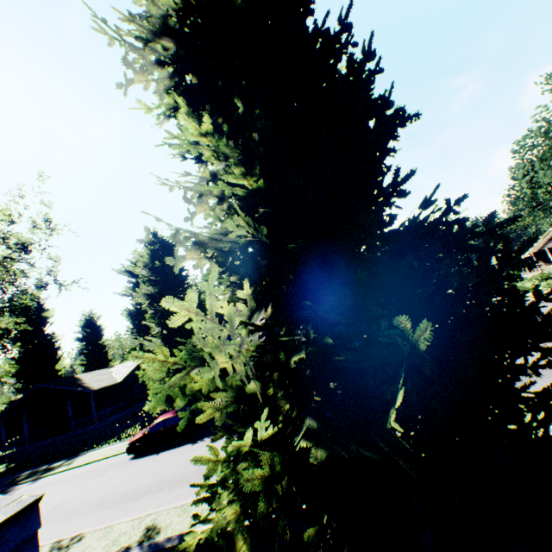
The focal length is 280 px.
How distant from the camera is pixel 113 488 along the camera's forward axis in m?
12.5

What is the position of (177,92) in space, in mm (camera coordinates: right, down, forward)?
(-2268, -4210, 6340)

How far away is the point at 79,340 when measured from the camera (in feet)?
150

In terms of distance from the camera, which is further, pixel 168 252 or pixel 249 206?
pixel 168 252

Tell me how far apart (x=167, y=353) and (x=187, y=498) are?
28.4 ft

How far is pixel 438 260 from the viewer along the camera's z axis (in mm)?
4754

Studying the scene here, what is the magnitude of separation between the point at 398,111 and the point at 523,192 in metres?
39.8

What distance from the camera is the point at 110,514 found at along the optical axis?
10164 millimetres

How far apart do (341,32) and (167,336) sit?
21.4 metres

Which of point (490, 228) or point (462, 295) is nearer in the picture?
point (462, 295)

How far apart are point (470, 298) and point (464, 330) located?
0.38 metres

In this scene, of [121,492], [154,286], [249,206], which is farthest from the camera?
[154,286]

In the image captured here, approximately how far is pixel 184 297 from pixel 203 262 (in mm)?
19431

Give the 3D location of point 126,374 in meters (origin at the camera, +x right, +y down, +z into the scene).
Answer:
(-18.16, 11.99, 33.50)

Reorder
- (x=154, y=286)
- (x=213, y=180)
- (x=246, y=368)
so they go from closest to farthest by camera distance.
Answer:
(x=246, y=368) → (x=213, y=180) → (x=154, y=286)

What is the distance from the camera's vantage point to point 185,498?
9672mm

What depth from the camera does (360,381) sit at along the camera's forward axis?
3.91 meters

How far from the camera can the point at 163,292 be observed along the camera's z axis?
22.4 meters

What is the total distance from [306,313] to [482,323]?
2018 mm

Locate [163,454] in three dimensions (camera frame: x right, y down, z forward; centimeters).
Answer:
(-624, 987, 1530)

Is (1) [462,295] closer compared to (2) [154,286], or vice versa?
(1) [462,295]

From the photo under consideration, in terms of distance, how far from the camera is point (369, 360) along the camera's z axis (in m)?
3.43

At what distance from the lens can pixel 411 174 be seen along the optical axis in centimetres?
448
